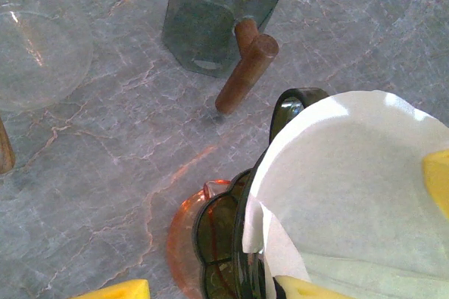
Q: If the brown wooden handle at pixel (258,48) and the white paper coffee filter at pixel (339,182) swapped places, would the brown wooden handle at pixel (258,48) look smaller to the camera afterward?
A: no
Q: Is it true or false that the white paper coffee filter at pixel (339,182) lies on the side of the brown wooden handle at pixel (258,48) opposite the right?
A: false
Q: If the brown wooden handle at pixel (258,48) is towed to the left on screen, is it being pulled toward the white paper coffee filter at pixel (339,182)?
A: no
